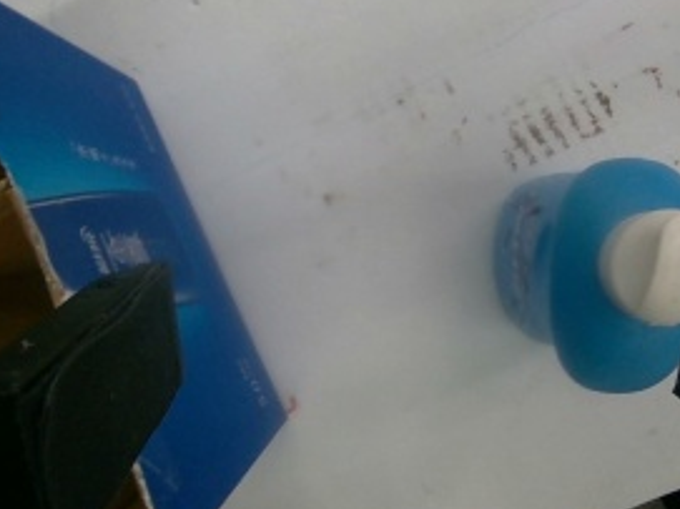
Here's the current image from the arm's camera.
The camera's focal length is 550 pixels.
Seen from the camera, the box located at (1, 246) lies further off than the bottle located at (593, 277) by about nine centimetres.
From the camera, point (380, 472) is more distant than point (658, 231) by twenty-one centimetres.
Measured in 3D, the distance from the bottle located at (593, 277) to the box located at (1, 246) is twenty-five centimetres.
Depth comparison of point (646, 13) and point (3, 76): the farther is point (646, 13).
